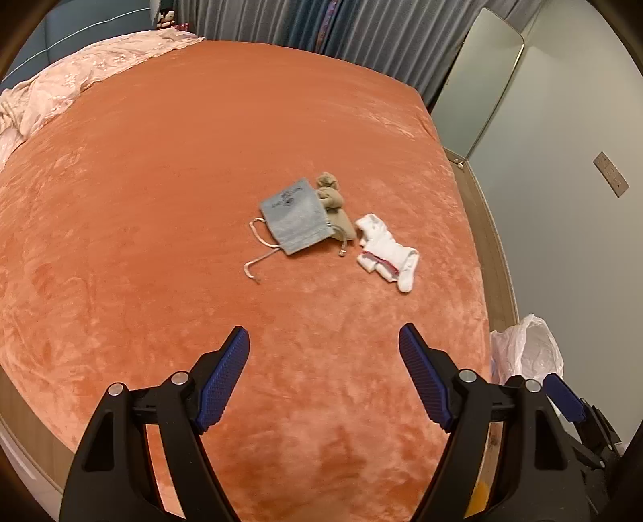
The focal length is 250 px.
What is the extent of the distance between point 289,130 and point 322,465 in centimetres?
58.0

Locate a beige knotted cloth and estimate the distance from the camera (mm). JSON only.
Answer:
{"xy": [332, 201], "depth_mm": 336}

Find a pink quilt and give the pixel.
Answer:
(60, 83)

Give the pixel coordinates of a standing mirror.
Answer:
(478, 83)

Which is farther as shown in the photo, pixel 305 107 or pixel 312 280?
pixel 305 107

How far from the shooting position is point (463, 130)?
64.37 inches

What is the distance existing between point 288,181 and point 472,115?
6.632 ft

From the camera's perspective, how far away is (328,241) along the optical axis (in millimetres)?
345

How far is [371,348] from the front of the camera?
277 millimetres

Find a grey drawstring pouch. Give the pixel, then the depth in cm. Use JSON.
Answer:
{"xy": [292, 219], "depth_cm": 31.7}

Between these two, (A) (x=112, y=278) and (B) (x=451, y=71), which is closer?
(A) (x=112, y=278)

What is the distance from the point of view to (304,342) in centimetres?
26.1

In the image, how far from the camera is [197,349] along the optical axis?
0.732 feet

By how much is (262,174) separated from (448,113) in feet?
6.392

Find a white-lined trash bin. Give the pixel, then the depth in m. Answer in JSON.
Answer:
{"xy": [521, 349], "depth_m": 0.277}

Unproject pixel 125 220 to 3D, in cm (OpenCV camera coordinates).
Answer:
(-28.8, -6.0, 27.4)

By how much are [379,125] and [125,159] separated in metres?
0.640

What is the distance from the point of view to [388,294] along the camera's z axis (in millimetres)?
324

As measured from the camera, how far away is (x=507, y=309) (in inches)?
40.88

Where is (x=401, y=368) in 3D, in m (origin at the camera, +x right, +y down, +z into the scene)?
(0.096, 0.130, 0.270)

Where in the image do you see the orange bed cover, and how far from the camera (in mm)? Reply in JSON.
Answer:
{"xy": [200, 160], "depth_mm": 373}

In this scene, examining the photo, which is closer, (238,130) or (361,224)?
(361,224)

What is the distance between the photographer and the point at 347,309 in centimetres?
29.7
